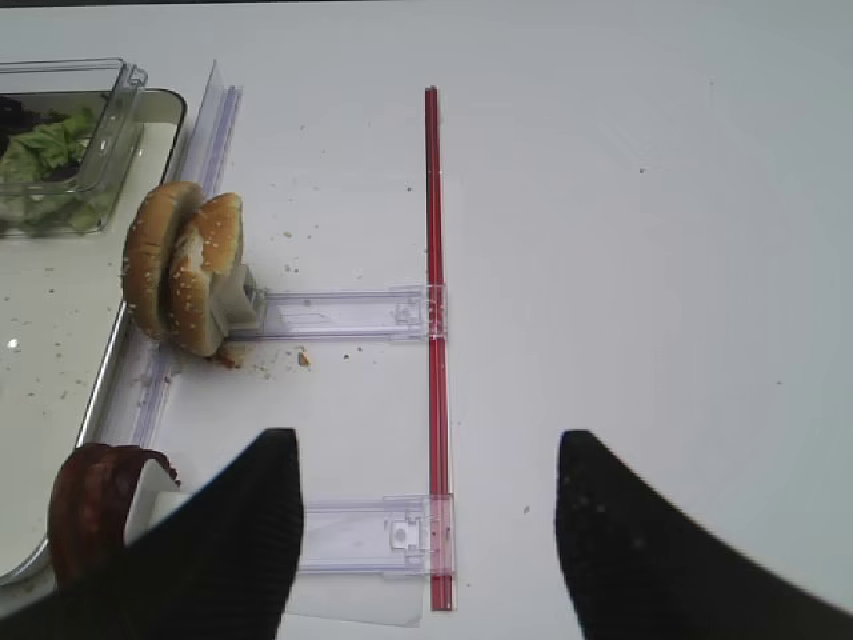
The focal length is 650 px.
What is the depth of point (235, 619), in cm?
8.7
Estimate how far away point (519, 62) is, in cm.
55.9
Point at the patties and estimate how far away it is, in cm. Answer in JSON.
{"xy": [93, 512], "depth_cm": 27.4}
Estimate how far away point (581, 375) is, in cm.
38.0
